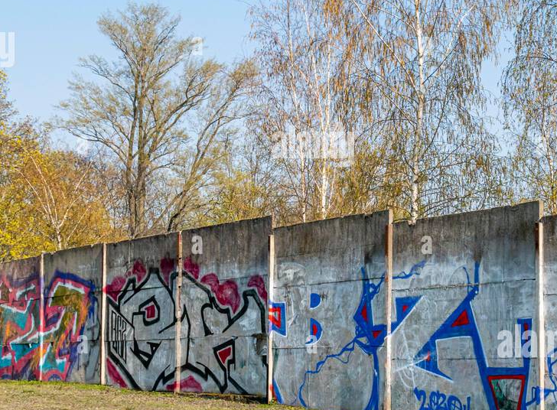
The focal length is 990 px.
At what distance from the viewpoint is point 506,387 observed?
1068 centimetres

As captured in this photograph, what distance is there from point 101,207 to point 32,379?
73.9 ft

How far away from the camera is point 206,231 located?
16284 mm

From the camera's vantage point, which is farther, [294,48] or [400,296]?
[294,48]

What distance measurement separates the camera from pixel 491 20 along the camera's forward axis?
1885cm

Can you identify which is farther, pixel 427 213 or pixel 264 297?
pixel 427 213

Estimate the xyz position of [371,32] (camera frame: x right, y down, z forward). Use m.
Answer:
(1.89, -3.52, 20.03)

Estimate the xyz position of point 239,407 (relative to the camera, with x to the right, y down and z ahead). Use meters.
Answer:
(-0.57, 2.94, 14.49)

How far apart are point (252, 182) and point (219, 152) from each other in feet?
24.0

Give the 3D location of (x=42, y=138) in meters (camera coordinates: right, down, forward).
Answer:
(-10.05, -2.86, 42.45)

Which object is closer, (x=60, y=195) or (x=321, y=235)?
(x=321, y=235)

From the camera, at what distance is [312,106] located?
85.2 feet

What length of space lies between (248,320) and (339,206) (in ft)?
31.9

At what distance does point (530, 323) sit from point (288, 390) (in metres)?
4.79

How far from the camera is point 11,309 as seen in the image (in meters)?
22.7

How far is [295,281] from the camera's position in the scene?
46.6 ft

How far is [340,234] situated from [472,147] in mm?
6165

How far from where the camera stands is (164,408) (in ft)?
48.2

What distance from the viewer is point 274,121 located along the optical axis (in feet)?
88.3

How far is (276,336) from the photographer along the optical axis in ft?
47.7

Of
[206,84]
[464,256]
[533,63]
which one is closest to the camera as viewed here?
[464,256]

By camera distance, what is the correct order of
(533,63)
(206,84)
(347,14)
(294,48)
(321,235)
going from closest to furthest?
(321,235) < (533,63) < (347,14) < (294,48) < (206,84)

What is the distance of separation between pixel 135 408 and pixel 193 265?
2.76 metres
